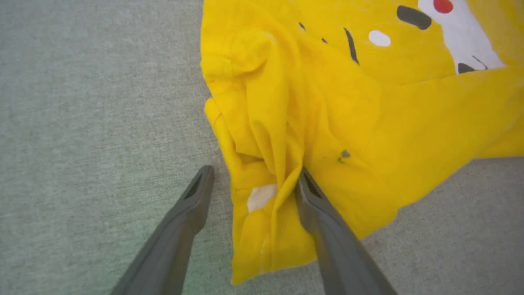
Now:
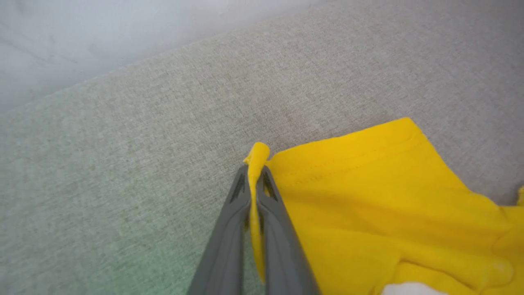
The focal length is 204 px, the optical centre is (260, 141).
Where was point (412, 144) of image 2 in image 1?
out of view
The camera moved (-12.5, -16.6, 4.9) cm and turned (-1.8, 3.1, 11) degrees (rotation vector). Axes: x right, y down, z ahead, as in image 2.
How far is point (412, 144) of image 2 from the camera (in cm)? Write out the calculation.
In image 1: out of view, so can't triangulate
Estimated depth ≈ 12.9 cm
